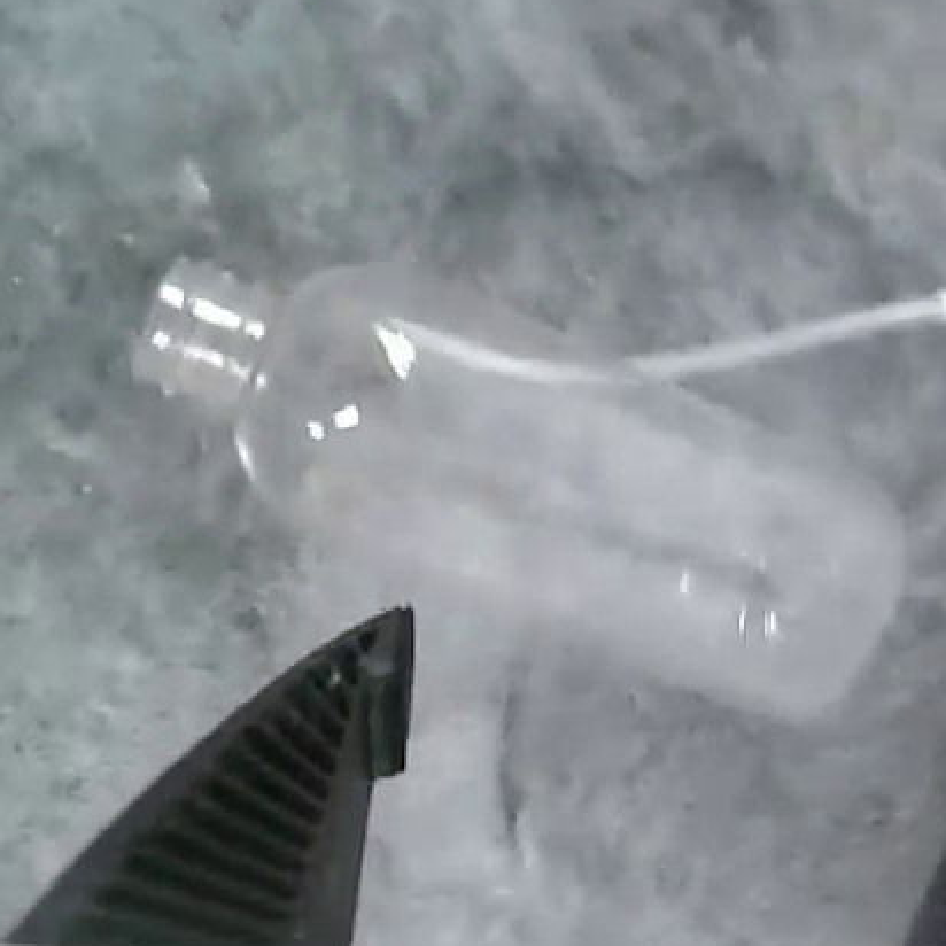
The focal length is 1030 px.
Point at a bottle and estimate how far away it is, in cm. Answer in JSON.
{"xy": [630, 517], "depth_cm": 17.8}
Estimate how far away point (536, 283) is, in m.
0.164
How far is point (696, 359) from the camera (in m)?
0.171
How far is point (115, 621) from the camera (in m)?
0.172
